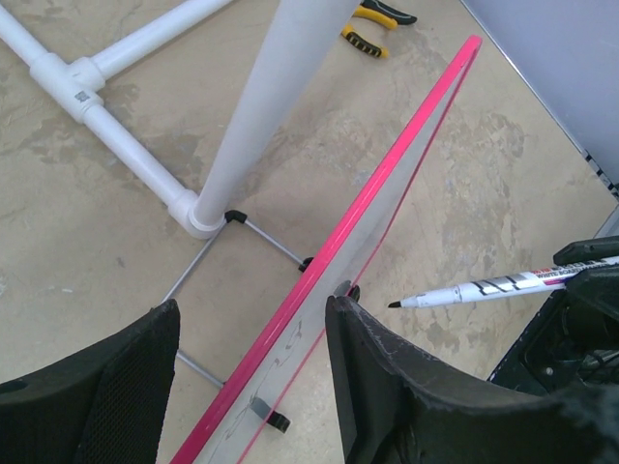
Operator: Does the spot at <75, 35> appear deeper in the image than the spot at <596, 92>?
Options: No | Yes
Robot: No
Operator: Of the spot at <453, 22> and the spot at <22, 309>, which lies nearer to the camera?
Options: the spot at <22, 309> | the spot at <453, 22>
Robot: the spot at <22, 309>
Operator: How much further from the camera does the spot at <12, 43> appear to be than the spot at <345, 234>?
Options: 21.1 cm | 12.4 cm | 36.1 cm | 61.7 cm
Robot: 21.1 cm
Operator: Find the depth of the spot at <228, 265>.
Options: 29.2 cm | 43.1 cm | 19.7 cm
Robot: 43.1 cm
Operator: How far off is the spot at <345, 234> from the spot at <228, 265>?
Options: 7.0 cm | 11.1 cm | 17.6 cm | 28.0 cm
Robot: 28.0 cm
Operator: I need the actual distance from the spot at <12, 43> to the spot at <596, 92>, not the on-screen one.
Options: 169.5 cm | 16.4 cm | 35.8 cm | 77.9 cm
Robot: 77.9 cm
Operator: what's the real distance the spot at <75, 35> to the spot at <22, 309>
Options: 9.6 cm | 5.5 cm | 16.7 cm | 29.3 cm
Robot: 29.3 cm
